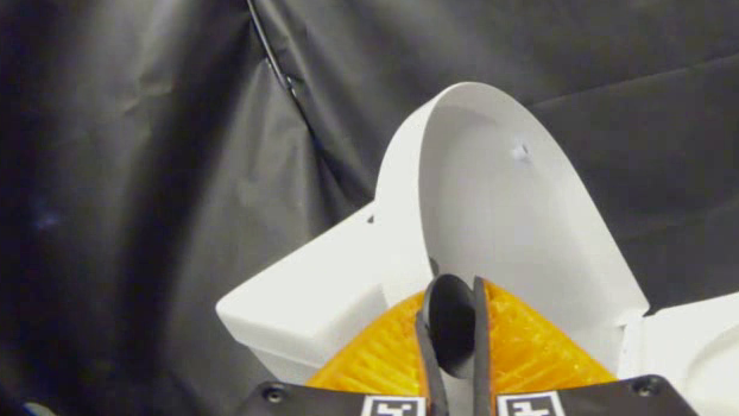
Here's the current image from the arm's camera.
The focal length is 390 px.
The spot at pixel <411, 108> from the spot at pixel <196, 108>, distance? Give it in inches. Approx. 16.4 inches.
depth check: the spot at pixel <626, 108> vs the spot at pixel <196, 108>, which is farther The spot at pixel <196, 108>.
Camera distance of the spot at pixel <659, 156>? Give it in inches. Approx. 22.6 inches.
